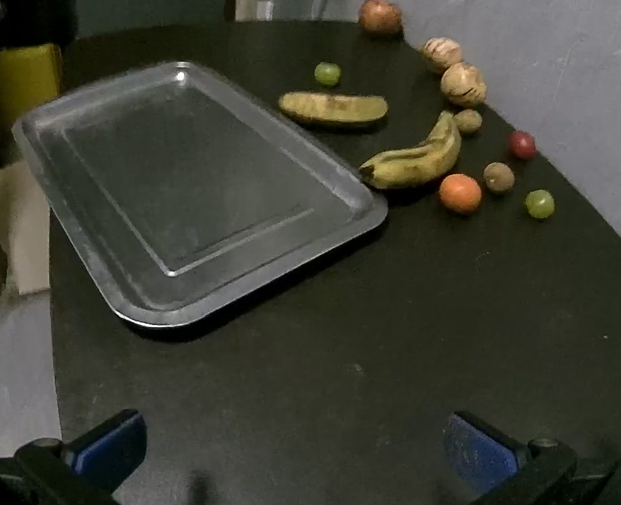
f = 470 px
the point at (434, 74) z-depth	56.4 centimetres.
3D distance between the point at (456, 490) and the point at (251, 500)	10.3 centimetres.
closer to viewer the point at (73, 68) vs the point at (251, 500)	The point at (251, 500).
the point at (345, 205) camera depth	34.4 centimetres.
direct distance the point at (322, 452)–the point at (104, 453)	13.2 centimetres.
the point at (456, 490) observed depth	20.6 centimetres.
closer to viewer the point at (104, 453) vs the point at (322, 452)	The point at (104, 453).
